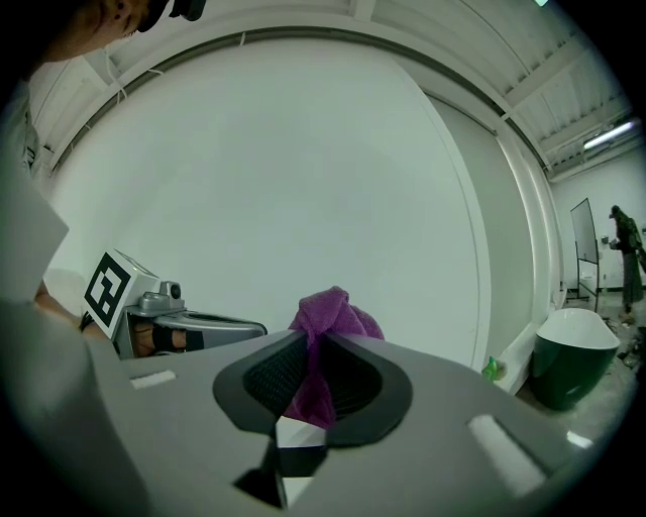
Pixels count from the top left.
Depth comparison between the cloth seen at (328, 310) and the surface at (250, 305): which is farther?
The surface at (250, 305).
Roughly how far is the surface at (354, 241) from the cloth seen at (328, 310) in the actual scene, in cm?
25.8 centimeters.
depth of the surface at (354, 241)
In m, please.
0.351 meters.
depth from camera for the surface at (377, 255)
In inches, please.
13.8 inches.
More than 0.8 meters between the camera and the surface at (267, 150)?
Nope.
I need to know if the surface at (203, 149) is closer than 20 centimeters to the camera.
Nope.
